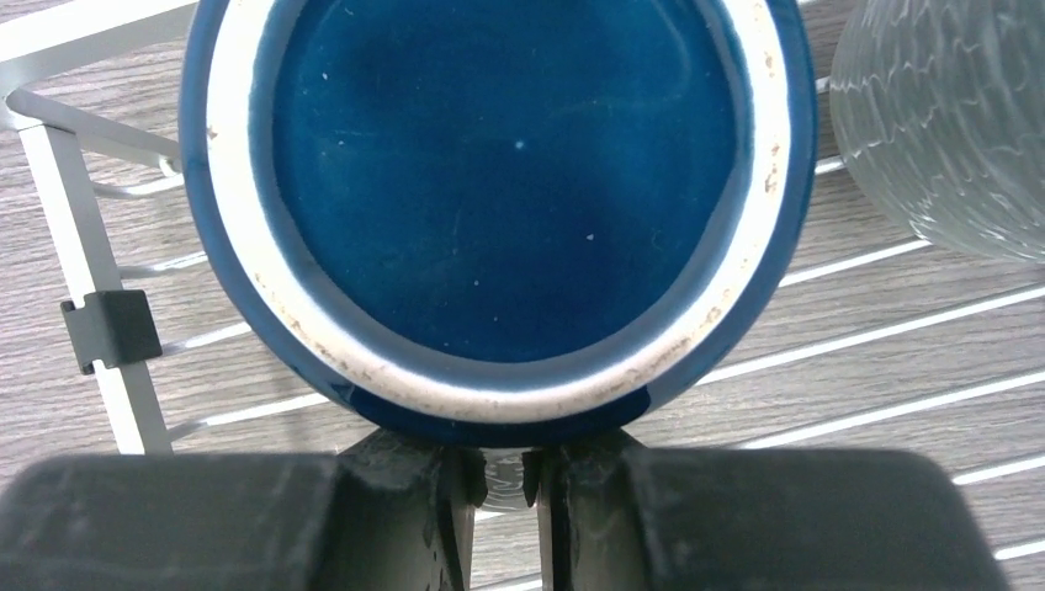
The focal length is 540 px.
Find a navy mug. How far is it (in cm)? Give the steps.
Position in the image: (498, 181)
Edges: (197, 224), (800, 224)
Span in the image = 800 - 197 = 603 px
Actual span ≈ 8.7 cm
Distance from the camera = focal length * actual span / span in the image = 540 * 8.7 / 603 = 7.8 cm
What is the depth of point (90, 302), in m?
0.129
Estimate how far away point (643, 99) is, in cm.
7.9
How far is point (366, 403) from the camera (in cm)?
7.8
